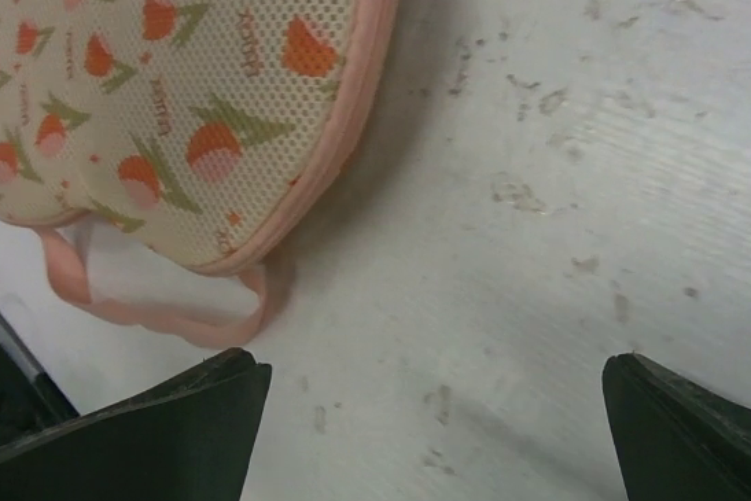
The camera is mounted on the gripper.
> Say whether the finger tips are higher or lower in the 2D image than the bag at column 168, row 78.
lower
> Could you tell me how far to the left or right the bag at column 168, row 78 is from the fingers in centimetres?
10.2 to the left
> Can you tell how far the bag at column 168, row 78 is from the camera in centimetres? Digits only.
22.6
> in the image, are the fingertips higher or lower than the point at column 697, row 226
lower
